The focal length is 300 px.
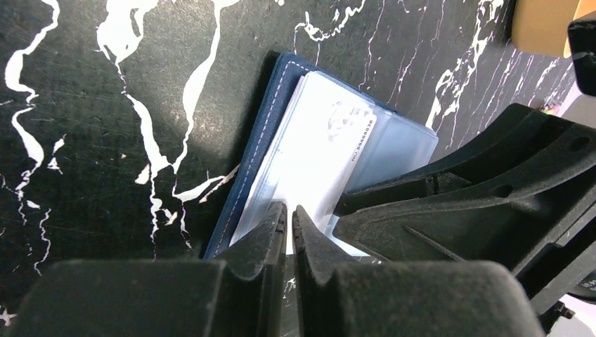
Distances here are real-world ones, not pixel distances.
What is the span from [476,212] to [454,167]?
0.04 metres

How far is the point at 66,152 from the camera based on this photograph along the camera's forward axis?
9.1cm

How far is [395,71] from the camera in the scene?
0.599 feet

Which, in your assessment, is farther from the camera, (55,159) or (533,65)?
(533,65)

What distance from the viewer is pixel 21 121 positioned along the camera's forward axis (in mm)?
81

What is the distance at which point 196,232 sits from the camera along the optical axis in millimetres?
135

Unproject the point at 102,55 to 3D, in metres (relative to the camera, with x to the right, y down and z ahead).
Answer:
(-0.055, -0.034, 0.087)

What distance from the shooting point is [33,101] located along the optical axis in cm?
8.1

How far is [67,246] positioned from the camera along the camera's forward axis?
0.333 ft

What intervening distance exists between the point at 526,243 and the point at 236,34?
0.15m

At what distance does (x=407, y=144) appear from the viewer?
0.19 m

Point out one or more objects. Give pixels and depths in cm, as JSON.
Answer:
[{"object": "pale card", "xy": [320, 150], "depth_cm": 14.9}]

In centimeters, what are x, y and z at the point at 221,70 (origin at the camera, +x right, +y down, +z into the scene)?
(-2.6, -3.7, 11.2)

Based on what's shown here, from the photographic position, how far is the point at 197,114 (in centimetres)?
11.3

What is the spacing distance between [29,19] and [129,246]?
79 mm

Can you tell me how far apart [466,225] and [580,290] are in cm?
7.3

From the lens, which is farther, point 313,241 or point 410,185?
point 410,185
